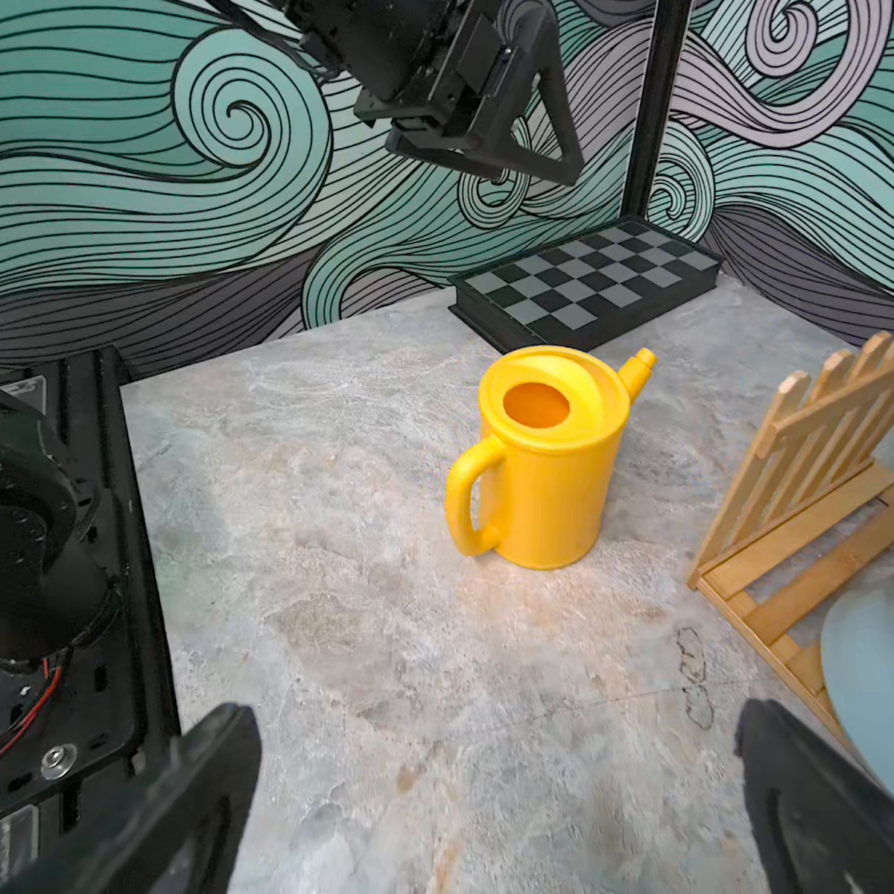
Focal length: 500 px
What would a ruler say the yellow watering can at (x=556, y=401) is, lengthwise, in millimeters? 142 millimeters
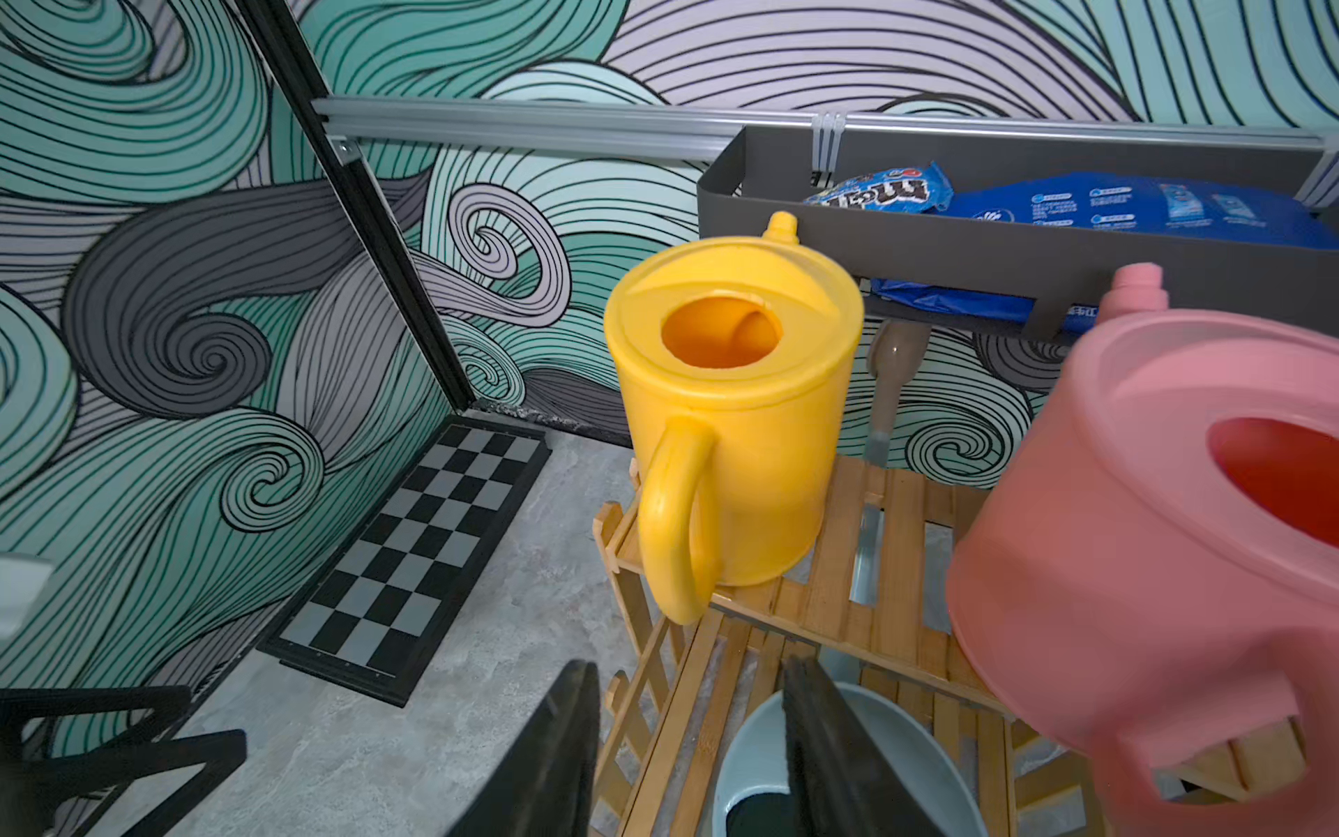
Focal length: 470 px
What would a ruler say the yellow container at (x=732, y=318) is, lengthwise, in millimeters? 145 millimeters
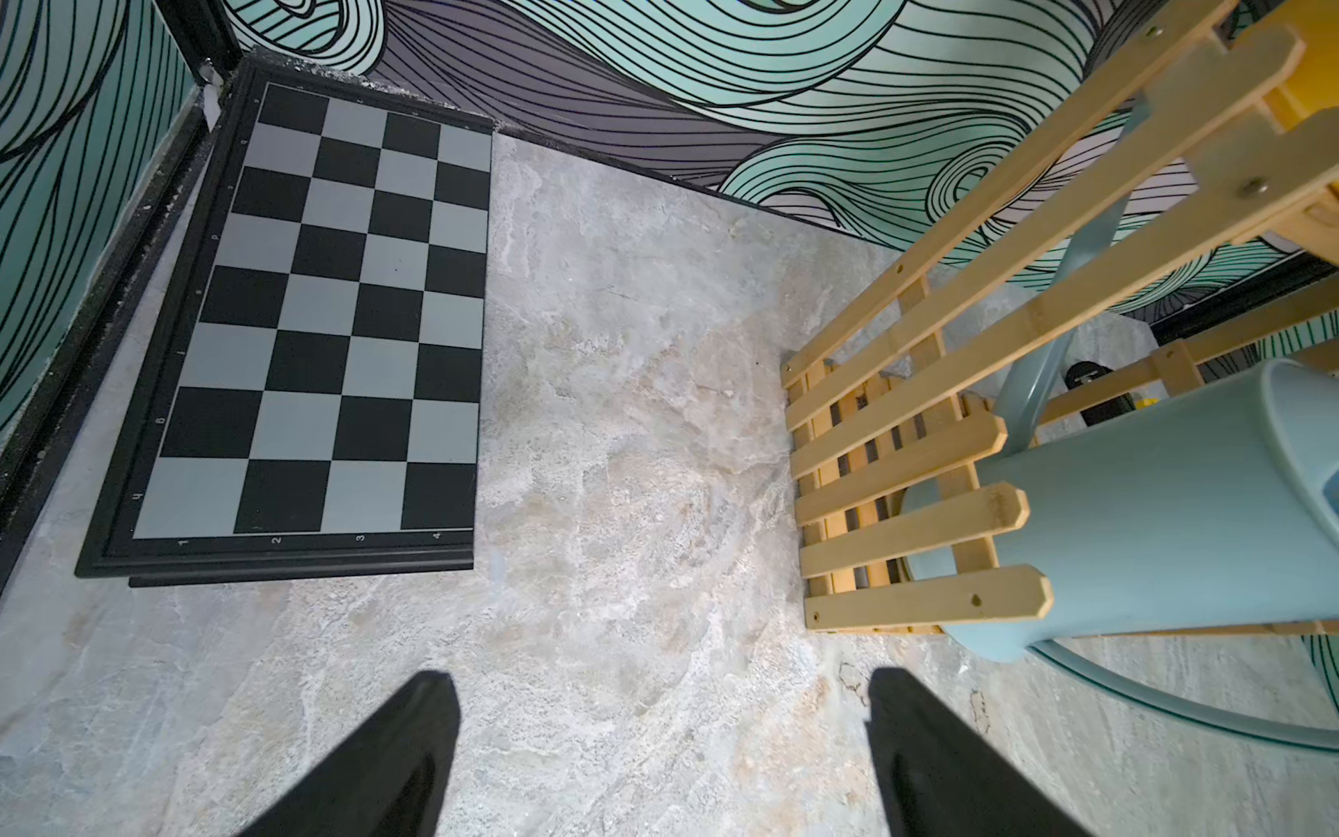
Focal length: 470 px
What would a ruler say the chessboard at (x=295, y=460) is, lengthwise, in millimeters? 314 millimeters
